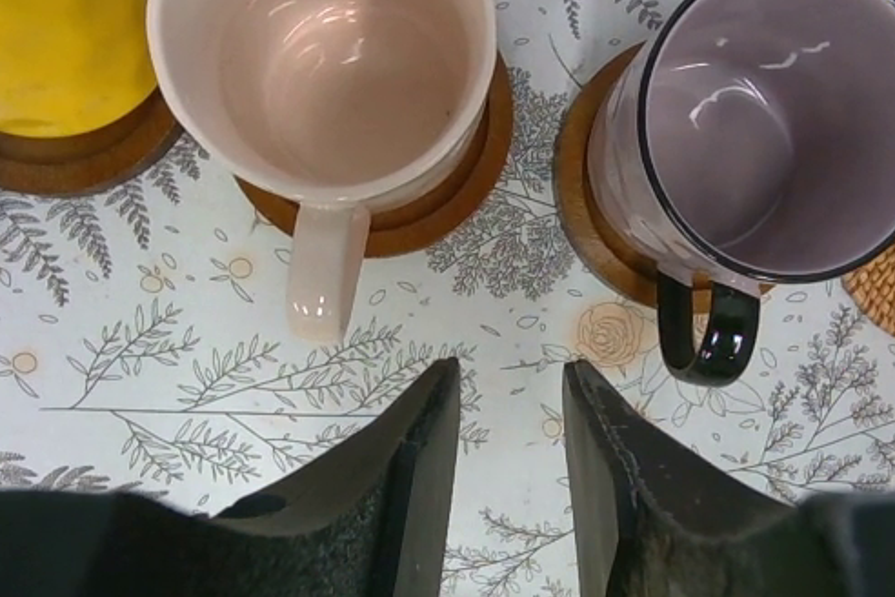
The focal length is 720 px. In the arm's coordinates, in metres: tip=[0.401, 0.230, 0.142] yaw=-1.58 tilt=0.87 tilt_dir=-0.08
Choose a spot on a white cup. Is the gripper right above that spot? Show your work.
White cup: pixel (322, 11)
Spot straight below the gripper: (485, 332)
Error right in the image ≈ -0.059 m
Error up in the image ≈ 0.116 m
Image right, in the arm's axes = (cos(yaw), sin(yaw)) = (cos(-1.58), sin(-1.58)) = (-0.009, -1.000)
Image up, in the arm's axes = (-sin(yaw), cos(yaw)) = (1.000, -0.009)
Move = error right × image right + error up × image up = -0.059 × (-0.009, -1.000) + 0.116 × (1.000, -0.009) = (0.117, 0.058) m
Goal = tip + move = (0.401, 0.230) + (0.117, 0.058) = (0.518, 0.288) m
Distance to move = √(0.117² + 0.058²) = 0.131 m
Lined up (within 0.02 m)? 0.131 ≥ 0.02, so no
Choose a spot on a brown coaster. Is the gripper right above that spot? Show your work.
Brown coaster: pixel (412, 226)
Spot straight below the gripper: (485, 332)
Error right in the image ≈ -0.027 m
Error up in the image ≈ 0.041 m
Image right, in the arm's axes = (cos(yaw), sin(yaw)) = (cos(-1.58), sin(-1.58)) = (-0.009, -1.000)
Image up, in the arm's axes = (-sin(yaw), cos(yaw)) = (1.000, -0.009)
Move = error right × image right + error up × image up = -0.027 × (-0.009, -1.000) + 0.041 × (1.000, -0.009) = (0.041, 0.027) m
Goal = tip + move = (0.401, 0.230) + (0.041, 0.027) = (0.442, 0.257) m
Distance to move = √(0.041² + 0.027²) = 0.049 m
Lined up (within 0.02 m)? 0.049 ≥ 0.02, so no
